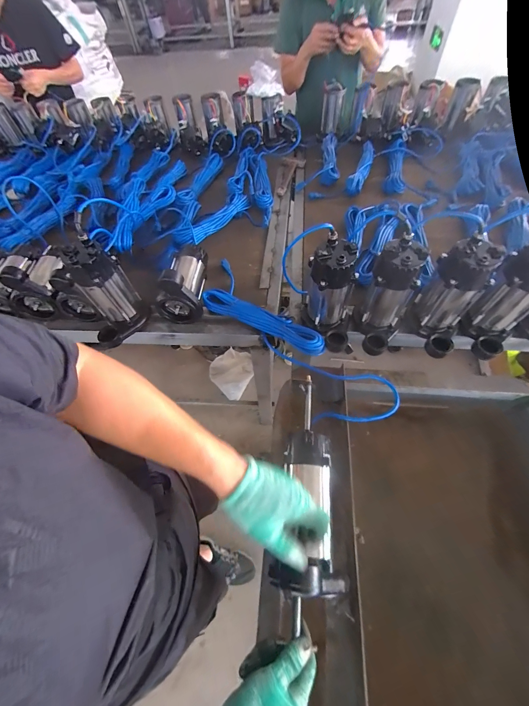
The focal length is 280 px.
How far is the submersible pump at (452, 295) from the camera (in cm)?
61.1
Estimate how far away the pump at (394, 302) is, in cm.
61.6
